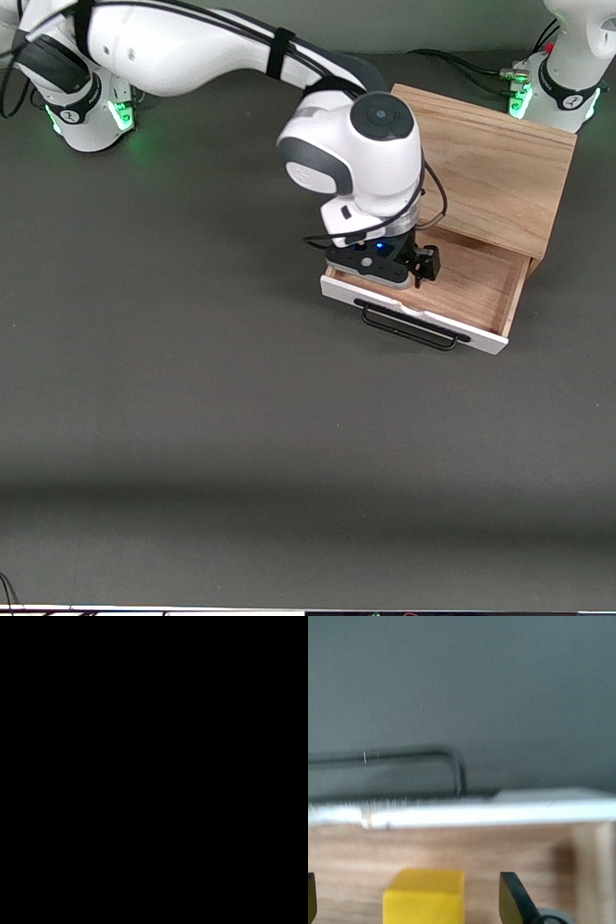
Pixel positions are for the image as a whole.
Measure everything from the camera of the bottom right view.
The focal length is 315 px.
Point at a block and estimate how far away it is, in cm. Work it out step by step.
Pixel: (424, 913)
Opposite edges: (382, 916), (465, 916)
Apparent size = 465 - 382 = 83 px
Real size ≈ 4.4 cm
Depth = focal length · real size / apparent size = 315 · 4.4 / 83 = 16.7 cm
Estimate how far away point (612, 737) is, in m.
0.318
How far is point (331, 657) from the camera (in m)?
0.356
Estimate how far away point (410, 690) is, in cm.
34.5
